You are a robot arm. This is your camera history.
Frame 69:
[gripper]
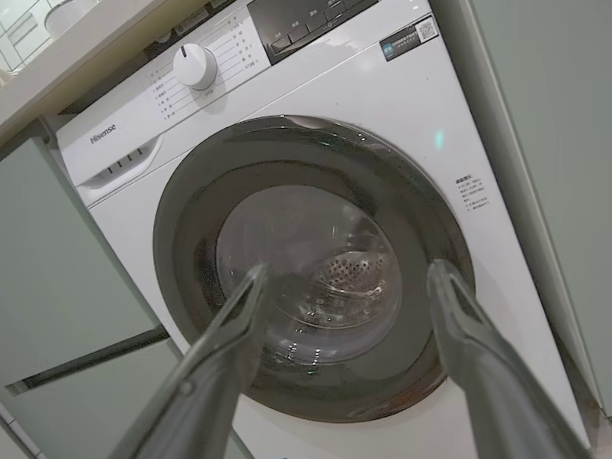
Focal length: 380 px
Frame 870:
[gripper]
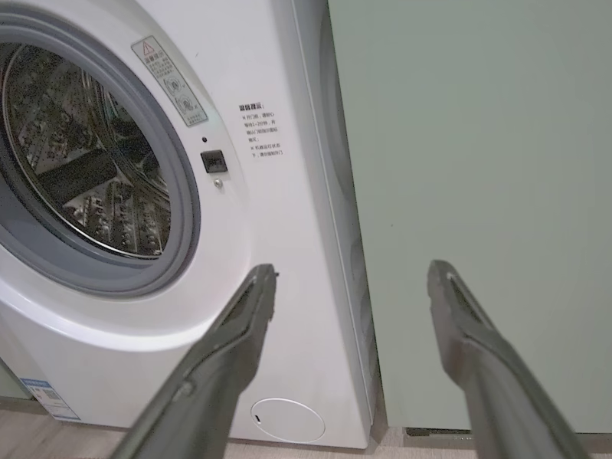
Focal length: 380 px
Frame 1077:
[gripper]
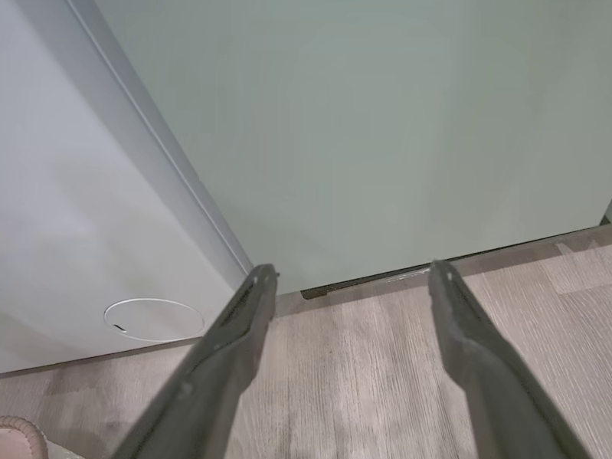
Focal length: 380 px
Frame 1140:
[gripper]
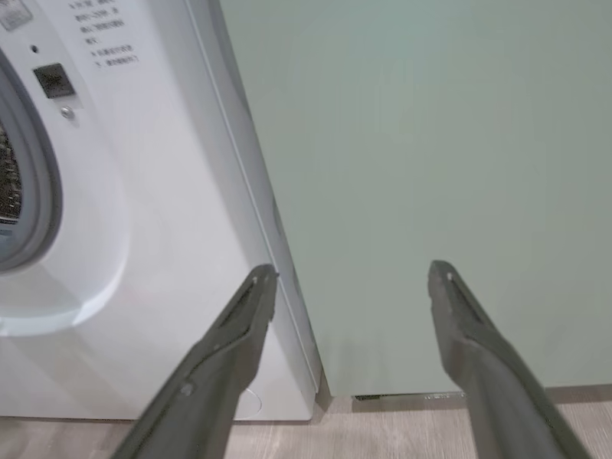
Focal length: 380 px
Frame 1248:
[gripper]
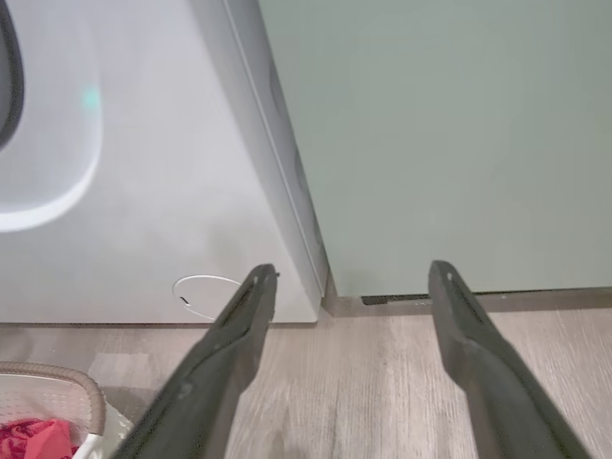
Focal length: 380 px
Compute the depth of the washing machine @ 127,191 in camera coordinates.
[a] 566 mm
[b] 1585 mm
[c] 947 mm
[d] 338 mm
d
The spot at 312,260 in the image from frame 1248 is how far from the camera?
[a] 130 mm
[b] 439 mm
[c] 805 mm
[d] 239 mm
b
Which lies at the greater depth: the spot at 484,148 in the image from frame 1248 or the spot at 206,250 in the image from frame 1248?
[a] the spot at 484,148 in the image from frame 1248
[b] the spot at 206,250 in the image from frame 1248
b
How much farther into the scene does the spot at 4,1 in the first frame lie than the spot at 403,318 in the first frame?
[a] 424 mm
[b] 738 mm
b
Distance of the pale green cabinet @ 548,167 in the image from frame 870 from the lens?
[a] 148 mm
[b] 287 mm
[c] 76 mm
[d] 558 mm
b
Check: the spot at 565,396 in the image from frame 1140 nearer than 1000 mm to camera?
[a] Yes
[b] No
a
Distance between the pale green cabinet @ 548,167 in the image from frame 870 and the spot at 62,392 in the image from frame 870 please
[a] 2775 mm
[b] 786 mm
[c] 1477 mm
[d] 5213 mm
b
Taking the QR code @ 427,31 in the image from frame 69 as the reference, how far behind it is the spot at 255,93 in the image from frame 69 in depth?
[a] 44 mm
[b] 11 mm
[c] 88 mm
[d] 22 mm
c
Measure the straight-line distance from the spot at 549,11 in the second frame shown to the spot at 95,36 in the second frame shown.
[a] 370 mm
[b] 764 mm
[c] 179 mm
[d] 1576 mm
a
